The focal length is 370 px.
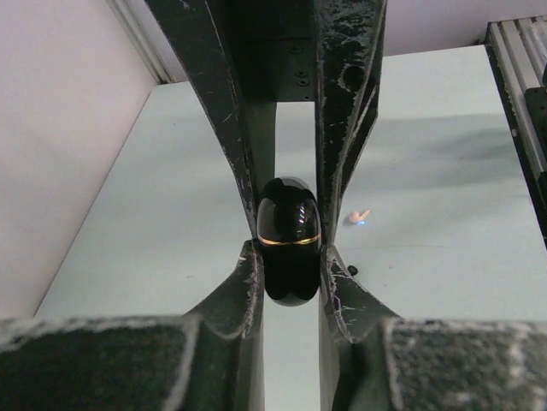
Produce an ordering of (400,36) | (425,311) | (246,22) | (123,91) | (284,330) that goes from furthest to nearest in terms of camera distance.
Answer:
(123,91), (400,36), (284,330), (425,311), (246,22)

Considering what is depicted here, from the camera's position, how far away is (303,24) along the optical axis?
0.456ft

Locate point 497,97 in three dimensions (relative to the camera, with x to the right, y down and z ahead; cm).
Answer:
(37.1, -18.0, 57.9)

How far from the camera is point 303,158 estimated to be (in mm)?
613

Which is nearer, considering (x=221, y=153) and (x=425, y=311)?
(x=425, y=311)

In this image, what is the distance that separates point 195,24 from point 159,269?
1.602ft

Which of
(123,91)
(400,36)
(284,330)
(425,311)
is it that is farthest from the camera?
(123,91)

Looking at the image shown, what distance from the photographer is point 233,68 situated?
133mm

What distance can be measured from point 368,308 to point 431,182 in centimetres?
48.5

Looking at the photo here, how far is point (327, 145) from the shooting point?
14.2cm

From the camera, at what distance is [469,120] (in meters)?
0.567

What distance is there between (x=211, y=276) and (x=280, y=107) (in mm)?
354

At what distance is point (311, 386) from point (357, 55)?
0.382 metres

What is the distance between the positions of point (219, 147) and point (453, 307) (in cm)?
47.1

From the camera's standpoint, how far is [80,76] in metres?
0.691

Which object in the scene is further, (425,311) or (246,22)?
(425,311)

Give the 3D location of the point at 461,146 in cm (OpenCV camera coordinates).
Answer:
(28.9, -9.0, 54.1)

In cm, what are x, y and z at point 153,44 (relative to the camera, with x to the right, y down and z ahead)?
(-27.0, -36.3, 85.2)

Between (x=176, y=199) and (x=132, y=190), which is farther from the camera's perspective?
(x=132, y=190)

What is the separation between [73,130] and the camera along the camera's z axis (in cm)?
67.1

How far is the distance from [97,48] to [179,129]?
21.3 centimetres

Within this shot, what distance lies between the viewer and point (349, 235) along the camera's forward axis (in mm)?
505

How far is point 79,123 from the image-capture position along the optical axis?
68.5cm
